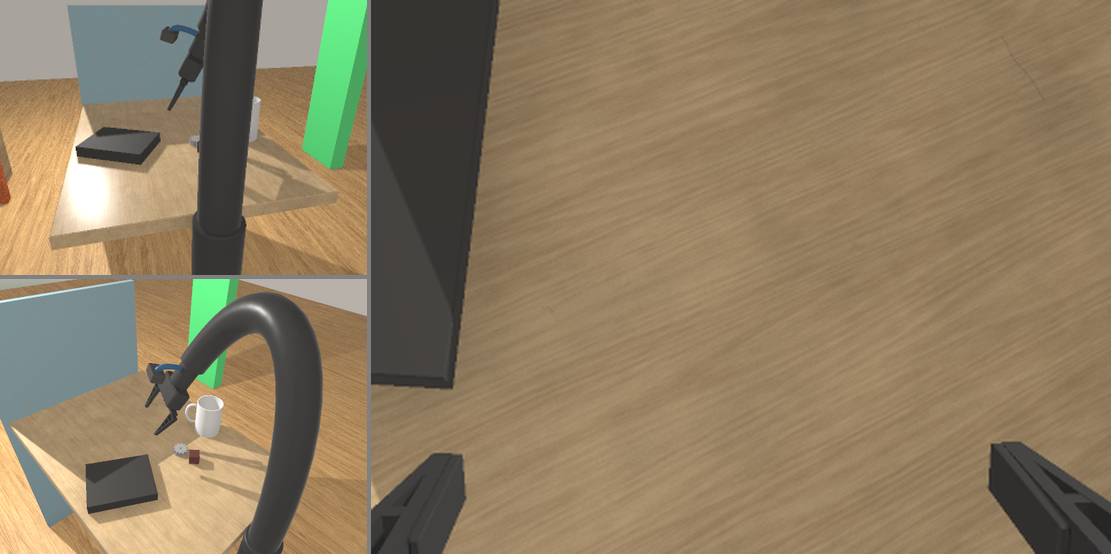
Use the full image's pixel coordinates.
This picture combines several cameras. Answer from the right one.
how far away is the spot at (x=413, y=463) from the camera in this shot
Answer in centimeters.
24.7 centimeters

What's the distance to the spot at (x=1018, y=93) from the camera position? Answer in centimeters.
33.2 centimeters

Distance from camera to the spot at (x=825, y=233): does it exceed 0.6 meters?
Nope

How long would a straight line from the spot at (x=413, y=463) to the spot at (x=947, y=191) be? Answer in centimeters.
20.6 centimeters

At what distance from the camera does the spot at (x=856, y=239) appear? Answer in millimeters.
301 millimeters

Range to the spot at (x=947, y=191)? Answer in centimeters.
31.4 centimeters

